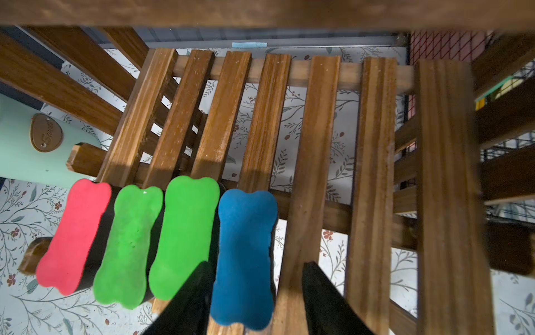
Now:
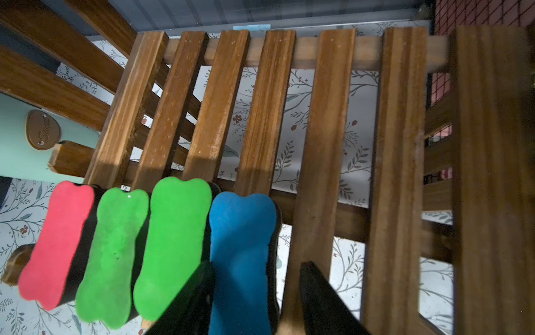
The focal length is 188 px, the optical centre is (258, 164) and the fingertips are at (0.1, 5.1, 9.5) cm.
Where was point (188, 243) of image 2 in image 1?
[199, 232]
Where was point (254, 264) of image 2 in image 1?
[258, 249]
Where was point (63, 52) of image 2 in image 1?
[88, 65]
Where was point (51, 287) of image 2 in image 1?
[68, 274]
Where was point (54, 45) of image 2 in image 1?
[81, 59]
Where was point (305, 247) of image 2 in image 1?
[298, 237]
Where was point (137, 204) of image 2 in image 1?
[152, 199]
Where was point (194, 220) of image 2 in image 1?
[205, 212]
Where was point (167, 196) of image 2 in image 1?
[180, 192]
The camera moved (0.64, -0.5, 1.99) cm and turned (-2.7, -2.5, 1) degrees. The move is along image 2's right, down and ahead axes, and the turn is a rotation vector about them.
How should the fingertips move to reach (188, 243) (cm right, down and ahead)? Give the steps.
Match in image 1: (199, 232)
Lens distortion: small
Corrected for the turn = (199, 232) rotated by (2.7, 2.5, -1) degrees = (210, 222)
Shift in x = 210 - 188 = 22 px
Pixels from centre = 210 - 258 = -48 px
Depth = (focal length * move right - pixels from centre * move ahead) / shift = (188 * 0.64 - (-48) * 1.99) / 22 = (120.32 - (-95.52)) / 22 = 215.84 / 22 = 9.8 cm
Right of the camera ≈ -3.7 cm
Down from the camera ≈ 3.9 cm
From the fingertips = (right, down, depth) - fingertips = (-3.7, 3.9, 9.8) - (0.1, 5.1, 9.5) = (-3.8, -1.2, 0.3) cm
Would closing now pinch that exact spot? maybe
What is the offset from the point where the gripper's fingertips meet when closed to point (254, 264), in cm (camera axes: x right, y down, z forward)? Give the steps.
Match in image 1: (258, 249)
Lens distortion: small
Corrected for the turn = (258, 249) rotated by (2.7, 2.5, -1) degrees = (268, 239)
Shift in y = 239 - 264 = -25 px
Pixels from centre = 239 - 164 = 75 px
Depth = (focal length * move down - pixels from centre * move ahead) / shift = (188 * (-0.5) - 75 * 1.99) / (-25) = (-94 - 149.25) / (-25) = -243.25 / (-25) = 9.7 cm
Right of the camera ≈ -0.2 cm
Down from the camera ≈ 4.8 cm
From the fingertips = (right, down, depth) - fingertips = (-0.2, 4.8, 9.7) - (0.1, 5.1, 9.5) = (-0.3, -0.3, 0.2) cm
Would closing now pinch that exact spot? yes
